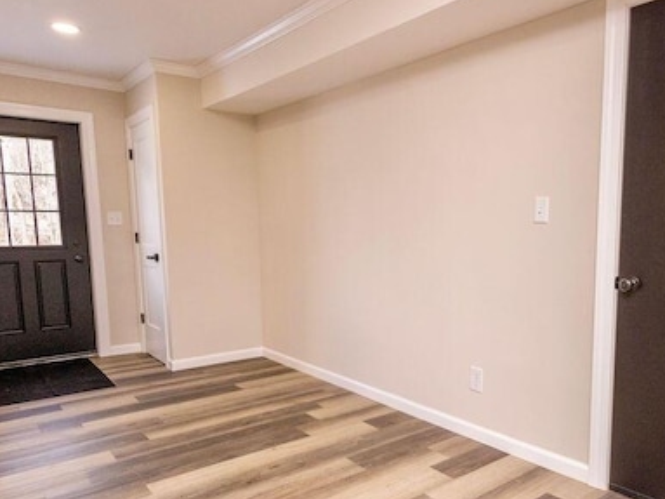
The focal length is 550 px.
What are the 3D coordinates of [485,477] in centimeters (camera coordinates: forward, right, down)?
(229, 68, 101)

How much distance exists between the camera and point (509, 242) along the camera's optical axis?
8.21ft

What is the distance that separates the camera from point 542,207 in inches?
92.5

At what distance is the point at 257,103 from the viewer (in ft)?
13.8

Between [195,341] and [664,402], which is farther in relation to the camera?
[195,341]

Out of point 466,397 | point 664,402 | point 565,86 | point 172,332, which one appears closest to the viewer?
point 664,402

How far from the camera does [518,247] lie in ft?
8.08

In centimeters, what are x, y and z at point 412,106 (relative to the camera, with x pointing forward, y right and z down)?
(305, 45, -78)

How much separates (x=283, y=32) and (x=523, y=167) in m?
1.68

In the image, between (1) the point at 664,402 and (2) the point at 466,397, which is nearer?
(1) the point at 664,402

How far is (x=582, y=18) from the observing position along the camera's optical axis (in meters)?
2.18

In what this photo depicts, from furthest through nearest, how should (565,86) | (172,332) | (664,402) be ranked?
1. (172,332)
2. (565,86)
3. (664,402)

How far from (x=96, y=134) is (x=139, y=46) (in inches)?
47.3

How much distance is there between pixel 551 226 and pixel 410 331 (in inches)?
44.7

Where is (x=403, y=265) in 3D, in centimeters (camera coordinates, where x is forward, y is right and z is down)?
(319, 43, 9)

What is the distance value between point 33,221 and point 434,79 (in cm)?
342

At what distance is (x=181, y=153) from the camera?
14.4 feet

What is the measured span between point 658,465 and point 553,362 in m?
0.59

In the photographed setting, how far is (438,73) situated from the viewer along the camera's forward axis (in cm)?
288

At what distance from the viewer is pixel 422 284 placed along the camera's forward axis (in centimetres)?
305

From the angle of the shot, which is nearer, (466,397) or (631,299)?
(631,299)

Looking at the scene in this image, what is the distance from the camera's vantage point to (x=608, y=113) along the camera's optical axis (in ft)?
6.74
